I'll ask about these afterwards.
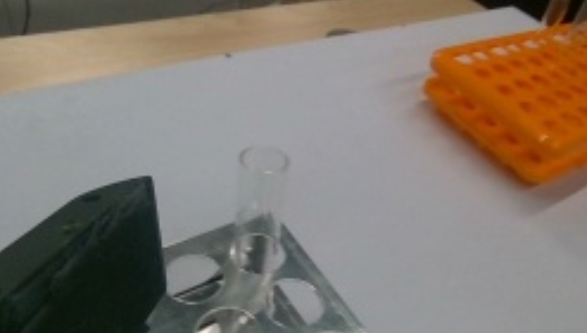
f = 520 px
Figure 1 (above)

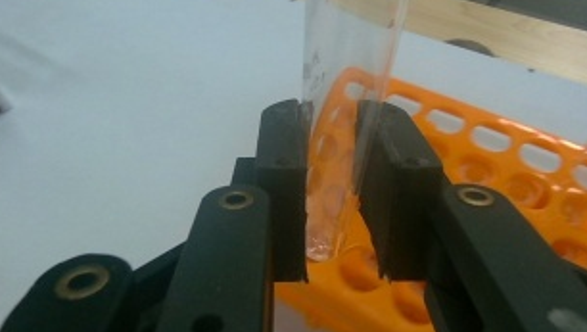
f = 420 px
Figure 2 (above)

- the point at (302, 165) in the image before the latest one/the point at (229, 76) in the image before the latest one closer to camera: The point at (302, 165) in the image before the latest one.
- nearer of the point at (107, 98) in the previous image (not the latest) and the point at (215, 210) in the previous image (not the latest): The point at (215, 210) in the previous image (not the latest).
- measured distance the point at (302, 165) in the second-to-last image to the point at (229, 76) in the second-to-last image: 4.2 in.
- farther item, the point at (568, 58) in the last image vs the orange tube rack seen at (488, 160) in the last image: The point at (568, 58) in the last image.
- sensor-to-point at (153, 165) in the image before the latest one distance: 12.4 in.
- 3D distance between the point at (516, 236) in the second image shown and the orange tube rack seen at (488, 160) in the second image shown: 5.4 in.
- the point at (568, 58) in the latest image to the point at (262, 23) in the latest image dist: 10.0 in.
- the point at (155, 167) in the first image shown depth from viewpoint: 12.3 in.
